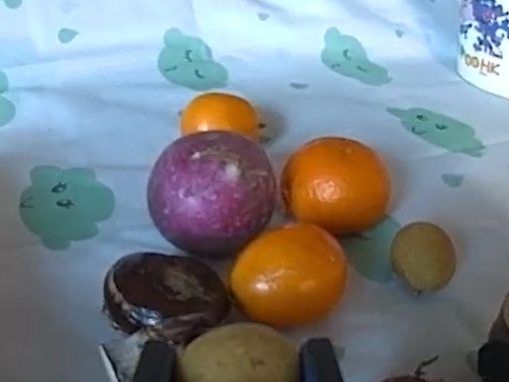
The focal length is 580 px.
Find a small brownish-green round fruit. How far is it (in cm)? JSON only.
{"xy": [424, 257], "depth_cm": 21.5}
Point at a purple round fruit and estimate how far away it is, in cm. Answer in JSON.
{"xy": [213, 189], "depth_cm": 20.8}
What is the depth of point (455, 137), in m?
0.328
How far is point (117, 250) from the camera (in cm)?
23.5
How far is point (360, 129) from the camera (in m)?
0.329
